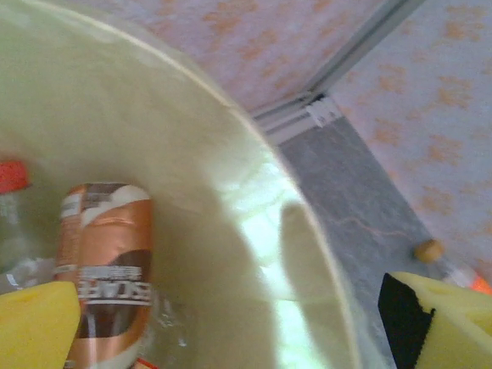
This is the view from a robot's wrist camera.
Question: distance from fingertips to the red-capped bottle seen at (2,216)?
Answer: 19.1 cm

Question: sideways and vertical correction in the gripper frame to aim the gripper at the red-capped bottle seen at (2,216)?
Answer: left: 14.8 cm; down: 5.2 cm

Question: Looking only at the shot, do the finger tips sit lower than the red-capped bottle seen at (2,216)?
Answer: yes

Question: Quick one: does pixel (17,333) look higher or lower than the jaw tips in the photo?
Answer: lower

